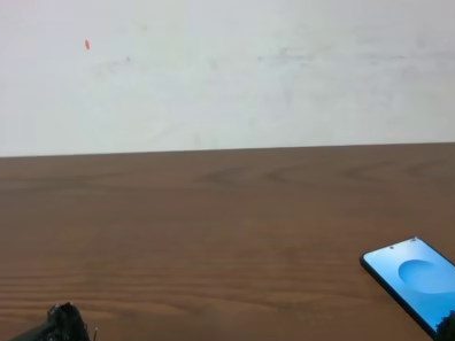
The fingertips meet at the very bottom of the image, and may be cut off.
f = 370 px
The approach-axis offset between the TCP and the phone is 200 mm.
Laterally, the phone lies away from the gripper tips by 147 mm right.
